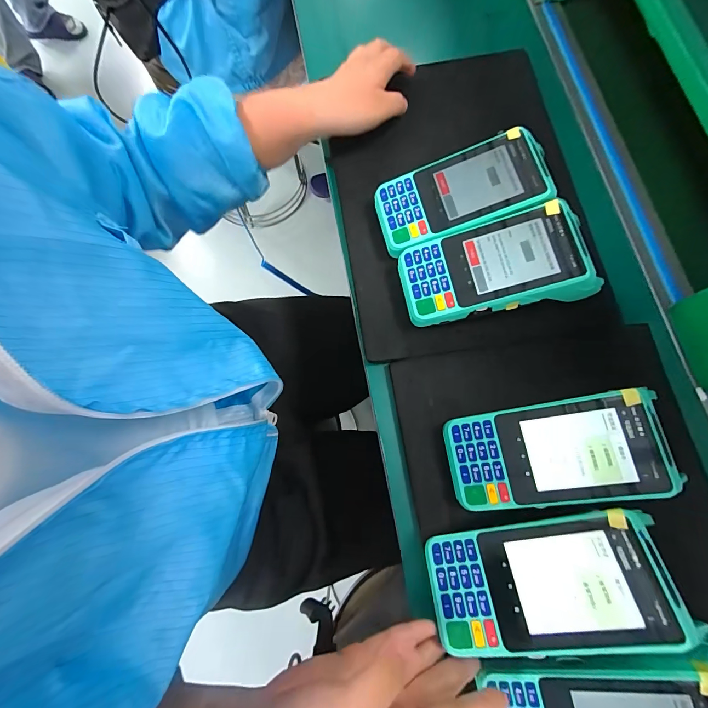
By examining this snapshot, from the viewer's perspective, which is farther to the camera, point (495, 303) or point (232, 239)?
point (232, 239)

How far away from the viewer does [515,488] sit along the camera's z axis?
259 mm

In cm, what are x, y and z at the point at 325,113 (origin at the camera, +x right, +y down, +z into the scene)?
(-2.7, -23.1, 32.5)

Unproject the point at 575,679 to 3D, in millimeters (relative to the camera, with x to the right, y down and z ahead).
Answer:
(147, 216, 225)

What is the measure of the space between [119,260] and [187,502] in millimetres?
138

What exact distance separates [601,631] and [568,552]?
4.3 centimetres

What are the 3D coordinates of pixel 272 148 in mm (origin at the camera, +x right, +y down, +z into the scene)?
(-83, -211, 348)

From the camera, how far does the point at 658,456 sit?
0.237 meters

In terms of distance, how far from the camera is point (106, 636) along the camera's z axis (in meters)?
0.169

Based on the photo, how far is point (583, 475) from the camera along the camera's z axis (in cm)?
24.8

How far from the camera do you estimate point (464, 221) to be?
0.303 m

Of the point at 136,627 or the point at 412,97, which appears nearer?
the point at 136,627

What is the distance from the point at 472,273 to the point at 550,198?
89mm

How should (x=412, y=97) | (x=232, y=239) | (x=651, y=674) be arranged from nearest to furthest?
(x=651, y=674) < (x=412, y=97) < (x=232, y=239)

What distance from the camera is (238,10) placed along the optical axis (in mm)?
585

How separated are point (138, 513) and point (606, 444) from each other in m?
0.303

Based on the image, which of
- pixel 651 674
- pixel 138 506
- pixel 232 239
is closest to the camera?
pixel 138 506

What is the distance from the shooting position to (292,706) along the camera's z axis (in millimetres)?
180

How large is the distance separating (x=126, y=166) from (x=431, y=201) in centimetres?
26.9

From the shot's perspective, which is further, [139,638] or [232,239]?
[232,239]

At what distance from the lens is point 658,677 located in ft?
0.696

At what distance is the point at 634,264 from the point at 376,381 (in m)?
0.313

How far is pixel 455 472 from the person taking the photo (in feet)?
0.906
